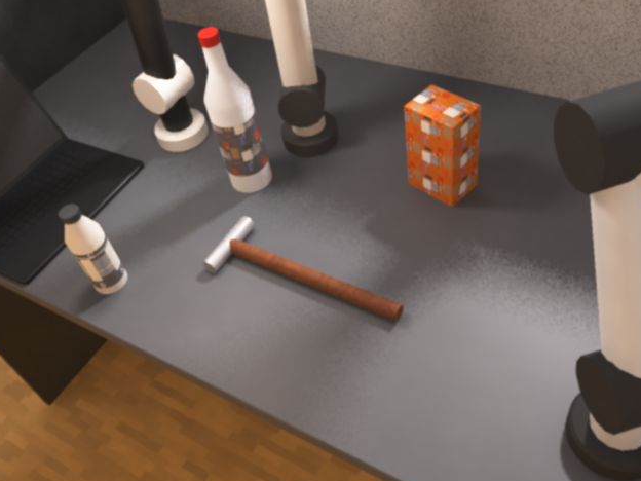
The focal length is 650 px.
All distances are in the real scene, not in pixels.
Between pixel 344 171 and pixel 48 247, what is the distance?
54.1 cm

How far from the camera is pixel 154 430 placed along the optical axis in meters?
1.772

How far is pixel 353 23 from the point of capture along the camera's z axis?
4.451 ft

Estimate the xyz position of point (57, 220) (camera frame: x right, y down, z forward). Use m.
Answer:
(-0.482, -0.037, 1.186)

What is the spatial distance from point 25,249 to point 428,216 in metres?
0.708

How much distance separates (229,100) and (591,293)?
0.620 m

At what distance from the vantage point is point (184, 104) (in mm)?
1248

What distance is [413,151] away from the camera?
1.067 metres

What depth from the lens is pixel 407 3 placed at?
1256mm

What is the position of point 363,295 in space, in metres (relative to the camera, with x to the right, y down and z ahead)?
(0.063, 0.081, 0.957)

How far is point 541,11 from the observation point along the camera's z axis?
3.699 ft

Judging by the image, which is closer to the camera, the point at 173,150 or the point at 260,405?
the point at 260,405

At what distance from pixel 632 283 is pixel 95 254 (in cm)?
74.8

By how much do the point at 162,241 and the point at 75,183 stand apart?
0.255 m

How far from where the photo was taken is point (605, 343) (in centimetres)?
66.8

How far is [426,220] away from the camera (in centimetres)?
107.2

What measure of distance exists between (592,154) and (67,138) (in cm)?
110.9

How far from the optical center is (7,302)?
1635 millimetres

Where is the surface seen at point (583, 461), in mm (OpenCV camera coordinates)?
(311, 262, 768)
